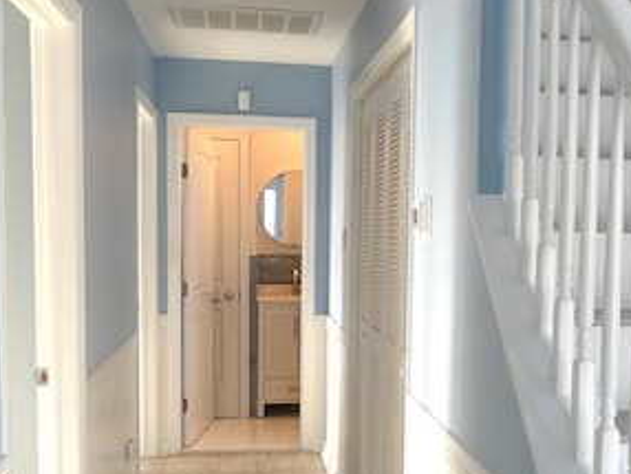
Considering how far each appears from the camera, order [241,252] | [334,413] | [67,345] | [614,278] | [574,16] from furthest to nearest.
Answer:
[241,252]
[334,413]
[67,345]
[574,16]
[614,278]

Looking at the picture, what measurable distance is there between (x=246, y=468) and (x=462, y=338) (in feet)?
10.5

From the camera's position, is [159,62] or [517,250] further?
[159,62]

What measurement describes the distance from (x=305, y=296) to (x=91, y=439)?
2424 millimetres

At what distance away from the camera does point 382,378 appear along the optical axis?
3.65 meters

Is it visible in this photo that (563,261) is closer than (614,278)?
No

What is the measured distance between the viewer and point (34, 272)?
3.29 meters

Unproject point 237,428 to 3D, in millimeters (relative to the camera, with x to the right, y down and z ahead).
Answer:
(-544, 1357, 6146)

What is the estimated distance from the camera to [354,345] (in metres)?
4.37

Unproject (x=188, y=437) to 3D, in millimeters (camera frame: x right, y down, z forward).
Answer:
(-801, 1287, 5602)

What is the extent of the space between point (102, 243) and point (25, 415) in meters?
0.70

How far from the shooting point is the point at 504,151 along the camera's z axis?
1.92m

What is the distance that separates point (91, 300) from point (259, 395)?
137 inches

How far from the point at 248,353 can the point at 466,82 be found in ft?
15.4

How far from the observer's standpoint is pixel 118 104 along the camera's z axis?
3919mm

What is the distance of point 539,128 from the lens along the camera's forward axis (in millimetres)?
1784

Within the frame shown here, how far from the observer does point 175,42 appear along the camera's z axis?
500 centimetres

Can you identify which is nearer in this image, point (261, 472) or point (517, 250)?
point (517, 250)

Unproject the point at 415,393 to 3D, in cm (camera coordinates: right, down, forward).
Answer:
(32, 51, 276)

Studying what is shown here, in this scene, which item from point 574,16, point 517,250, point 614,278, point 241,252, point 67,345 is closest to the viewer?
point 614,278

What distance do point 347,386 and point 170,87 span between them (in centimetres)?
213

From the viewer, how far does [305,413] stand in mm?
5499

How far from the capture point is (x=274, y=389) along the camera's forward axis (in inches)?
260
